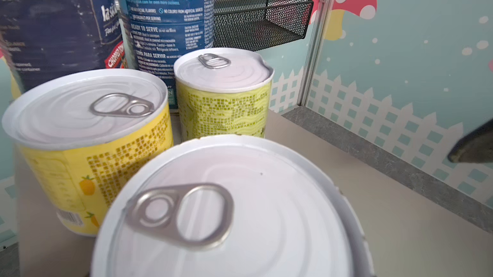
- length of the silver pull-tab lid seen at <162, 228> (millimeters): 32
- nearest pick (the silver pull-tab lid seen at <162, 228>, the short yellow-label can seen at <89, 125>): silver pull-tab lid
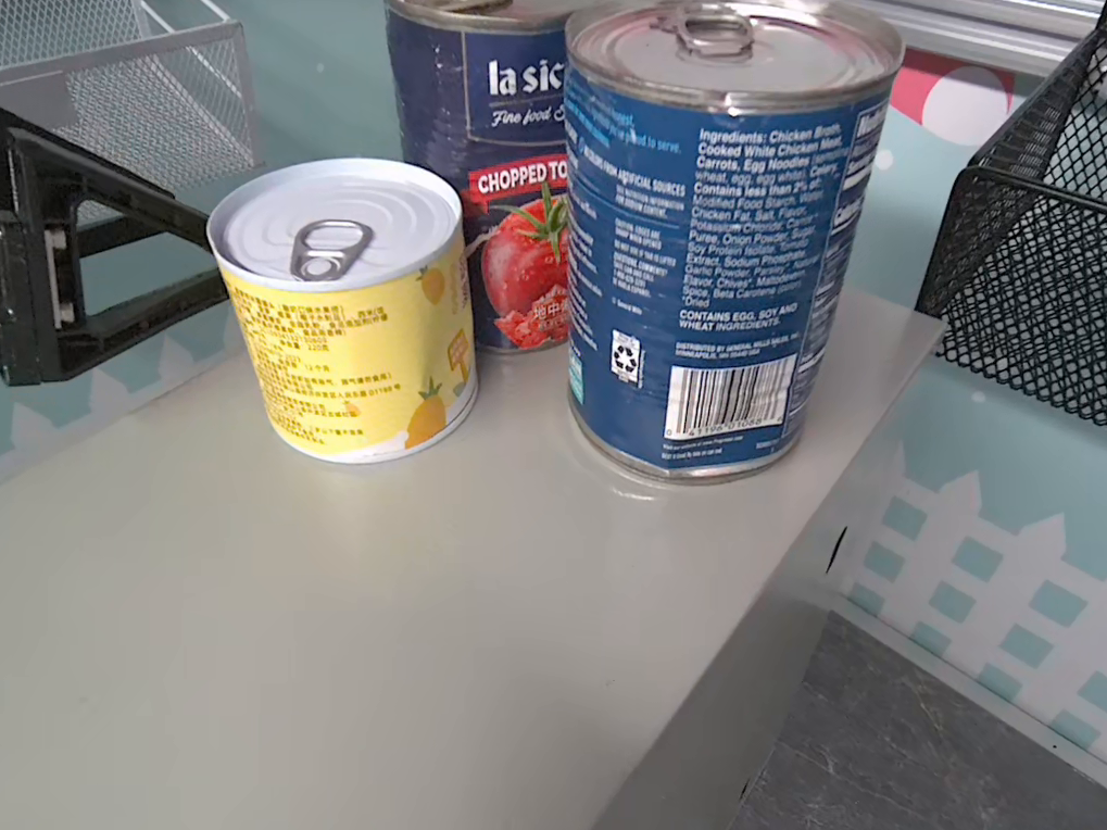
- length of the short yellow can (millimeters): 95
